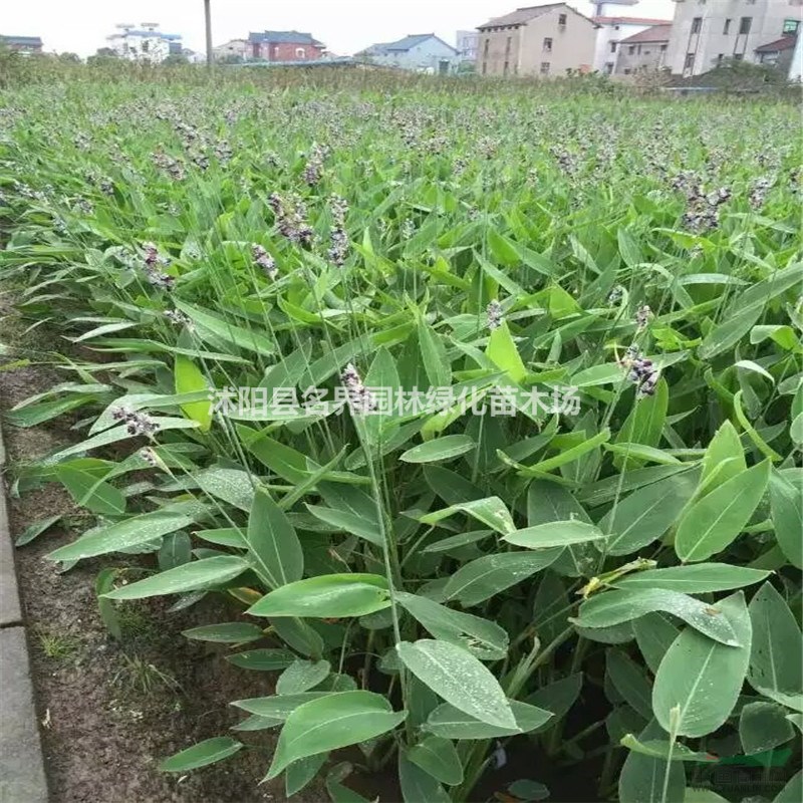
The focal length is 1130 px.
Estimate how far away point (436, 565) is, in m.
2.634
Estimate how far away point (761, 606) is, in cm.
259.1
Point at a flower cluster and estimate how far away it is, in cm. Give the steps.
Pixel: (338, 231)
Endpoints: (337, 195), (338, 267)
Span in the image = √((338 − 337)² + (267 − 195)²) = 72 px
Actual span ≈ 17.0 cm
Distance from the camera = focal length × actual span / span in the image = 1130 × 17.0 / 72 = 266.8 cm
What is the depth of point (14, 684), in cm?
263.8
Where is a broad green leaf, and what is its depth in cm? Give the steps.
Pixel: (650, 604)
Endpoints: (582, 604), (729, 620)
Span in the image = √((729 − 582)² + (620 − 604)²) = 148 px
Actual span ≈ 33.6 cm
Distance from the camera = focal length × actual span / span in the image = 1130 × 33.6 / 148 = 256.5 cm
